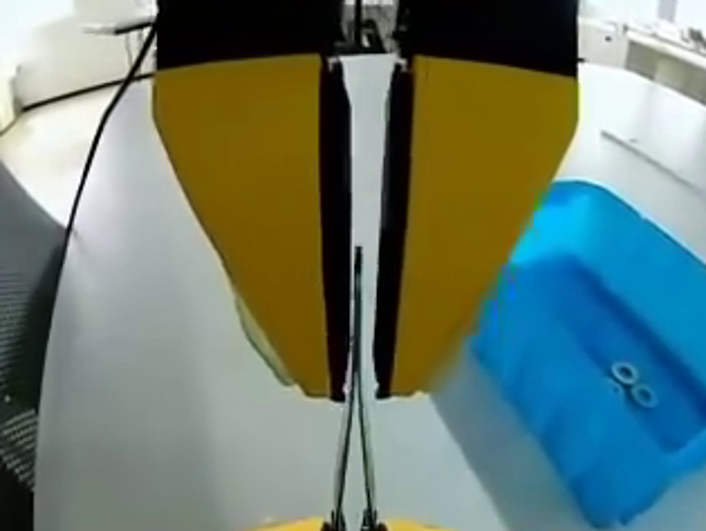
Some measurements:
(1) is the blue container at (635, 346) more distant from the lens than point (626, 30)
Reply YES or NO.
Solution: NO
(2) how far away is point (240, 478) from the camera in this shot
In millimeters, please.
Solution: 160
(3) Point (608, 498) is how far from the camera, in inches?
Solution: 5.1
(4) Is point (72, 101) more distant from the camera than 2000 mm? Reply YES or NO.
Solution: YES
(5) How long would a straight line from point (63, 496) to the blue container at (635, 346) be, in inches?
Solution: 10.9
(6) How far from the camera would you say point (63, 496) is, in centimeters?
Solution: 14.5
